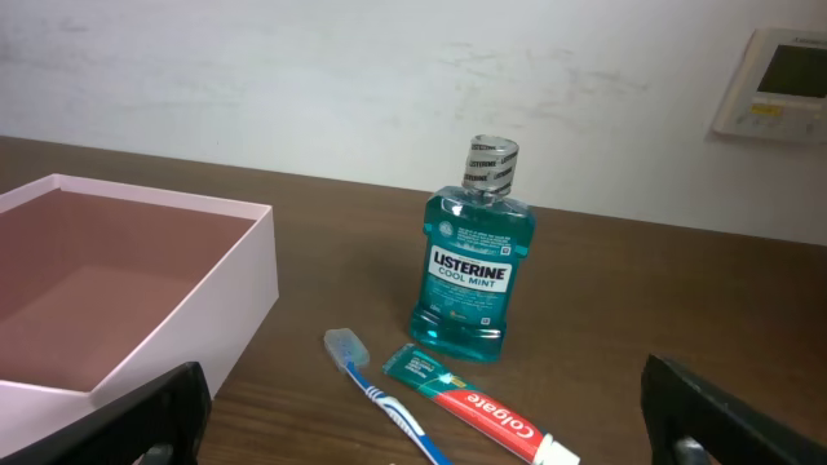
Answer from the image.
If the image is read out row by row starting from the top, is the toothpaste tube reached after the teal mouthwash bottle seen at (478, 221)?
Yes.
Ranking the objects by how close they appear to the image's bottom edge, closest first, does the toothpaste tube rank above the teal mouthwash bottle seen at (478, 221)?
Yes.
